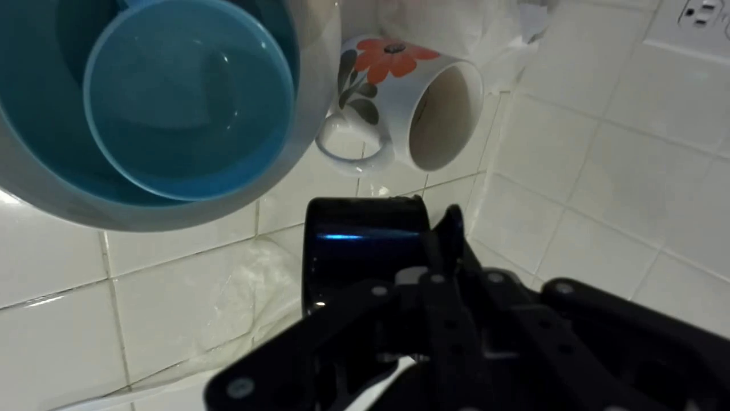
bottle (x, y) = Bottle not visible
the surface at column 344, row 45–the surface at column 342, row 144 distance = 90 millimetres
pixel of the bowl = column 35, row 126
